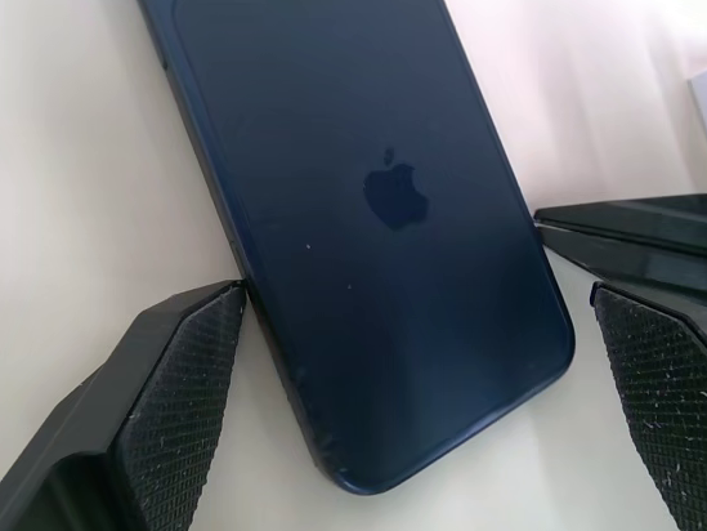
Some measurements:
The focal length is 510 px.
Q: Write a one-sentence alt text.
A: A dark blue phone with an Apple logo lies on a pale surface between black gripper fingers.
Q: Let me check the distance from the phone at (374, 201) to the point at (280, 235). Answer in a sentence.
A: I'd say 0.022 m.
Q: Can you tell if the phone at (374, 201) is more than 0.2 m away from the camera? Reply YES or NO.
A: NO
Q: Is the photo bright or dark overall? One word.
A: Bright
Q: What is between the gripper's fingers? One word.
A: Phone
